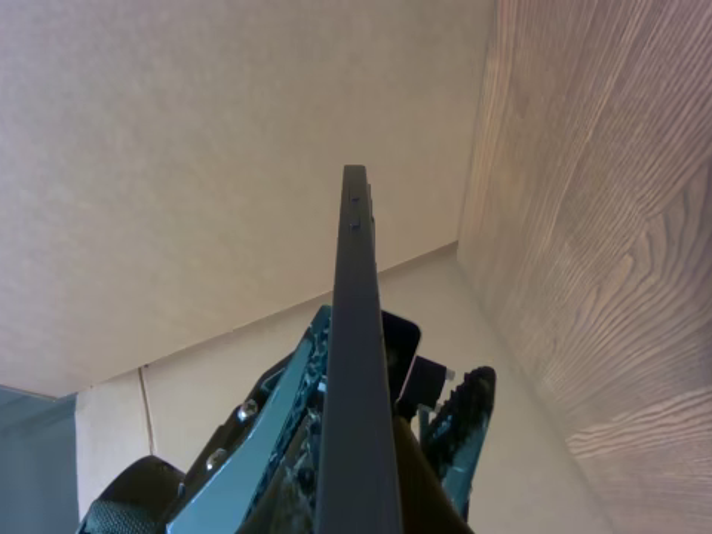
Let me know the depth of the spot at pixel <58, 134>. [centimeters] 41.2
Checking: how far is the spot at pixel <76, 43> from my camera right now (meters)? 0.356
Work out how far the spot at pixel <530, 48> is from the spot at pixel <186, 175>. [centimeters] 36.1
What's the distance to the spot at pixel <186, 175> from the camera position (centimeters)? 50.7
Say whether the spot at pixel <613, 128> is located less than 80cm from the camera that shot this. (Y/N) Y
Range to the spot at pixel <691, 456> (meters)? 0.461
